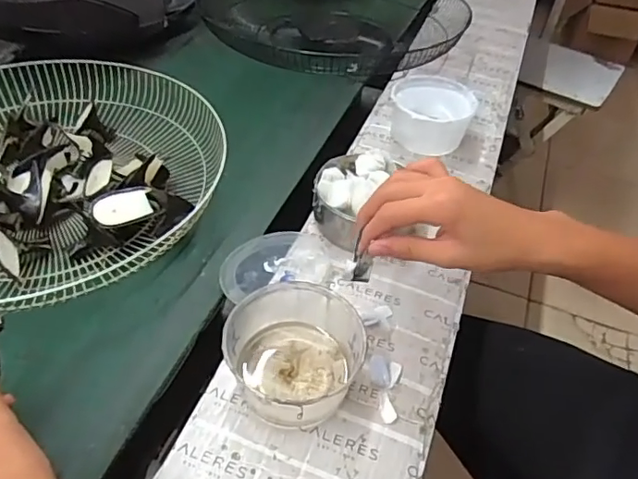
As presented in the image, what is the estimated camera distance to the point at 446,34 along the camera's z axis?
1.044m

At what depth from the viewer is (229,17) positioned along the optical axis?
3.512ft

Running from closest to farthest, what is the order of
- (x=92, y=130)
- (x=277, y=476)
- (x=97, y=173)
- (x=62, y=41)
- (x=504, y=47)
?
(x=277, y=476)
(x=97, y=173)
(x=92, y=130)
(x=62, y=41)
(x=504, y=47)

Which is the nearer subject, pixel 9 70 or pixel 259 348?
pixel 259 348

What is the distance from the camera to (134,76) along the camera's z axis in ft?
2.524

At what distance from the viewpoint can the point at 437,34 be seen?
1.038 m

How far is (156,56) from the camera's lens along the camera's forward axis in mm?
894

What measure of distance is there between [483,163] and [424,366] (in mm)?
355

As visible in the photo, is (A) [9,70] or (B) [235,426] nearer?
(B) [235,426]

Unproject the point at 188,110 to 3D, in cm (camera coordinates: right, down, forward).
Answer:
(-18.1, -17.8, 73.2)

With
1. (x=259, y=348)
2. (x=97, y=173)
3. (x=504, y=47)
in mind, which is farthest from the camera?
(x=504, y=47)

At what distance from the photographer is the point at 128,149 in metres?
0.729

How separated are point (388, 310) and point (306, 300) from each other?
3.91 inches

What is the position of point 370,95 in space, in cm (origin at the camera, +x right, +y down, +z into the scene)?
(8.7, -24.5, 90.5)

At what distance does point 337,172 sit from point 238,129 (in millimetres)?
244

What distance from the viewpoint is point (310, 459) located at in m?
0.435

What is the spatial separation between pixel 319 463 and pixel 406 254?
18.5cm

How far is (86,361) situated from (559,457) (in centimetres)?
46.9

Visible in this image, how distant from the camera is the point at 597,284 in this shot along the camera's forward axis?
0.424 m

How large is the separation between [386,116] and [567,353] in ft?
1.378

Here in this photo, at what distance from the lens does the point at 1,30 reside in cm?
81.1

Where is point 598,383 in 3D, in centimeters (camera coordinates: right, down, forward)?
(30.4, 15.7, 58.2)

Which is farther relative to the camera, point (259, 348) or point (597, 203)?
point (597, 203)
